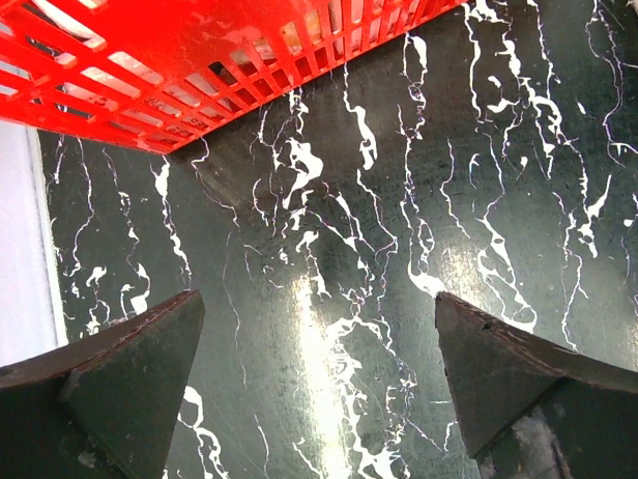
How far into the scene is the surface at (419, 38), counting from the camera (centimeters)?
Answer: Approximately 32.9 cm.
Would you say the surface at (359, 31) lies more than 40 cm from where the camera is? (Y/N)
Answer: N.
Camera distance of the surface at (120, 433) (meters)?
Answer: Approximately 0.089 m.
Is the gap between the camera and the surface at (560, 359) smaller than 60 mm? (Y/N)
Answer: N.
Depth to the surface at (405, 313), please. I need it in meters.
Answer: Approximately 0.323 m.
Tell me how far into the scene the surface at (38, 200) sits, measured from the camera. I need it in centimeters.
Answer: Approximately 36.5 cm.
